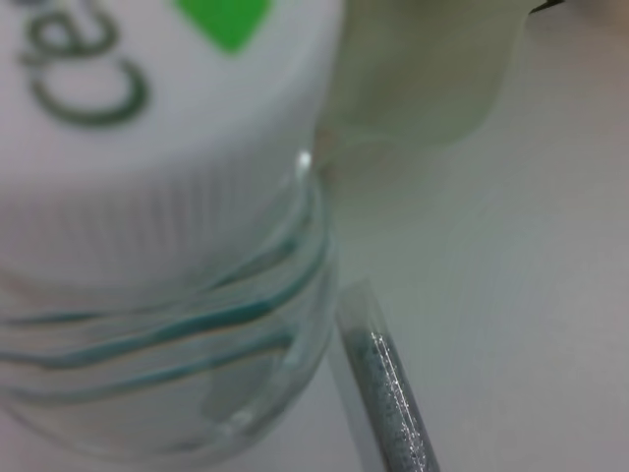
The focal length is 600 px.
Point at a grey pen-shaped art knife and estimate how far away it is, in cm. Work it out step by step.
Location: (389, 397)
Edges: (361, 391), (405, 375)
Size in the image = sqrt((405 - 361)^2 + (391 - 375)^2) = 47 px
Actual size ≈ 1.6 cm
Depth = focal length * actual size / size in the image = 600 * 1.6 / 47 = 20.4 cm
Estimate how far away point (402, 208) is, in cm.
23.4
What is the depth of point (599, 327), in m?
0.230
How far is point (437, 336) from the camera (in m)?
0.219
